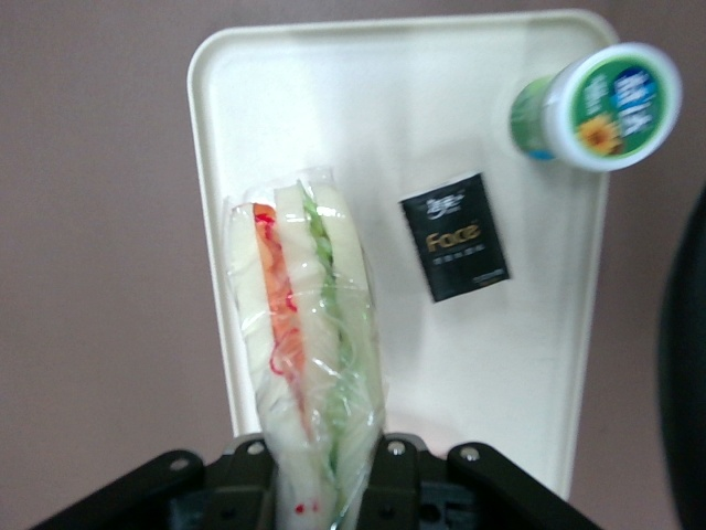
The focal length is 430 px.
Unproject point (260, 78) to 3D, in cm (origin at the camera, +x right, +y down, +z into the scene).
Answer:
(-6.3, -12.1, 27.4)

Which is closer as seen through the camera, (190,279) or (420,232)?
(420,232)

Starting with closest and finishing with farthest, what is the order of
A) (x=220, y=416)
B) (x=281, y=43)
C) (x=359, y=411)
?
(x=359, y=411), (x=281, y=43), (x=220, y=416)

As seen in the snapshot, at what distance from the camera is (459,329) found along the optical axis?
315 millimetres

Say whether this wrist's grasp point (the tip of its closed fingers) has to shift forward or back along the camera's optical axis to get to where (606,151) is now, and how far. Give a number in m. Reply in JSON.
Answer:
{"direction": "forward", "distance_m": 0.042}

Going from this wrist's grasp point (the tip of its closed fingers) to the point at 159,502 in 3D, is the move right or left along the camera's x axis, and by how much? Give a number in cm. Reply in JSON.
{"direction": "left", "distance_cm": 3.5}

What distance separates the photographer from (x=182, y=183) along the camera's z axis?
0.296 m

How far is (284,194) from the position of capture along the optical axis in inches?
5.58

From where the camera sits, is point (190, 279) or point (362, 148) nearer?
point (362, 148)

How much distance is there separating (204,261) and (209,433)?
14.9cm

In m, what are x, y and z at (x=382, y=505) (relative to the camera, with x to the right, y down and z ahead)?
(0.005, 0.045, 0.080)

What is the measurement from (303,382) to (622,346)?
290 millimetres

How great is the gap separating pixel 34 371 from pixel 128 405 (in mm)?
80

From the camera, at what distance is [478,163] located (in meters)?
0.282

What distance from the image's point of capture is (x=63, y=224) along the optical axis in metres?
0.309

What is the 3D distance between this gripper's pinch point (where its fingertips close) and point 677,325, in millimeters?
145

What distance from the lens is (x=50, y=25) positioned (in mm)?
273

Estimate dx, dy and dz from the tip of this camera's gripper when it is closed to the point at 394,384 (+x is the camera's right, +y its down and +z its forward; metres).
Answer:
(0.038, 0.039, 0.175)

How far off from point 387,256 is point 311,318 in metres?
0.185

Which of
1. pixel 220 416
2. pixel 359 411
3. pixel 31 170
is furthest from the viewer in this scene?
pixel 220 416

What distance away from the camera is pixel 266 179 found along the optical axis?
292 mm

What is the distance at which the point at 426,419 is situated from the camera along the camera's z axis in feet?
1.109

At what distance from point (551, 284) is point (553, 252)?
0.93 inches

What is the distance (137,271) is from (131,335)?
5.4 centimetres

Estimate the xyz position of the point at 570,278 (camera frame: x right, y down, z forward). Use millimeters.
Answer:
(151, 9, 300)

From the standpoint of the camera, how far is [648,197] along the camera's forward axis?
28.2 centimetres

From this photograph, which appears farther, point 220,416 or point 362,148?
point 220,416
